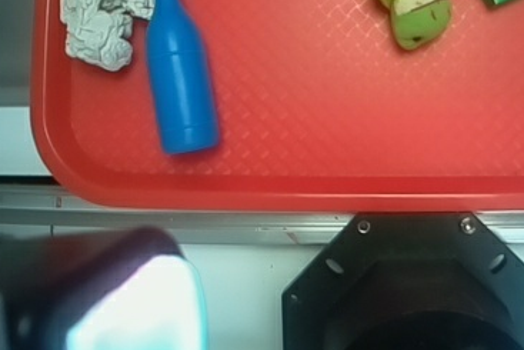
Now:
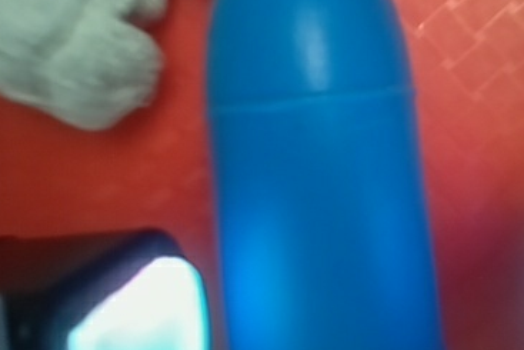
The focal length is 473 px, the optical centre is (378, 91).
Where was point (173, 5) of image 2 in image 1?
[134, 32]
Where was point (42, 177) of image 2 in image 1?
[93, 93]
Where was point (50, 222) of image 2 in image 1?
[97, 108]
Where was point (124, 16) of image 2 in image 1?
[120, 36]
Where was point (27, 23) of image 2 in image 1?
[92, 40]
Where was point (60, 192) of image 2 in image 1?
[100, 97]
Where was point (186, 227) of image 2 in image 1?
[145, 103]
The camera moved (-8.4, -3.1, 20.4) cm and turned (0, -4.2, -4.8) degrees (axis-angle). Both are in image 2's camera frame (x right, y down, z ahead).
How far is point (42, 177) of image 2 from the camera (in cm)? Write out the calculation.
Same point in image 1: (93, 93)
Lens distortion: too large to triangulate
Depth ≈ 9.6 cm
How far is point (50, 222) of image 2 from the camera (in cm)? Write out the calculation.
Same point in image 1: (97, 108)
Lens distortion: too large to triangulate
Depth ≈ 9.6 cm
